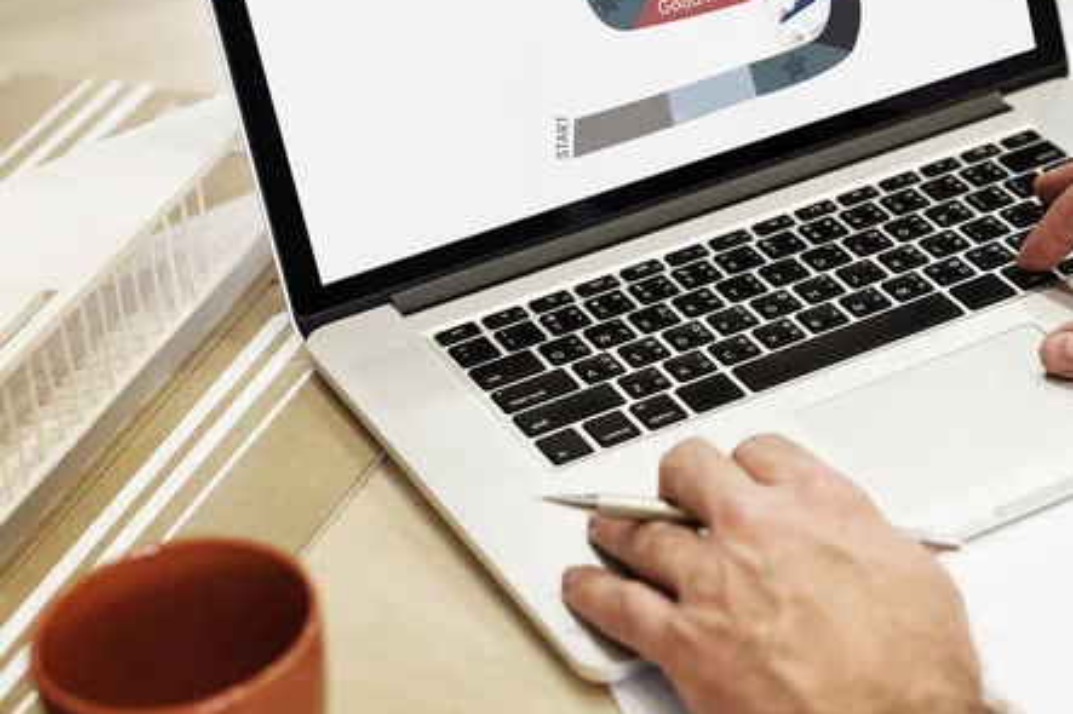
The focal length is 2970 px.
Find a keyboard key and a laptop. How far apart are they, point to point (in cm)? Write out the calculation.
Keyboard key: at (848, 342), depth ~ 108.0 cm
Laptop: at (669, 61), depth ~ 115.2 cm
Gap in the image plane ~ 12.4 cm
Depth gap = 115.2 - 108.0 = 7.2 cm
Total distance = sqrt(gap in the image plane**2 + depth gap**2) = sqrt(12.4**2 + 7.2**2) = 14.3 cm
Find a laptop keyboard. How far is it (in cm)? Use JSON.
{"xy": [769, 298], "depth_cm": 110.3}
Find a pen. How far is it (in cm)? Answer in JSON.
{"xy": [686, 519], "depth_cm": 97.9}
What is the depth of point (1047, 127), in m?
1.20
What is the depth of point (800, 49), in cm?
117.6
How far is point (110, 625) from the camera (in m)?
0.86
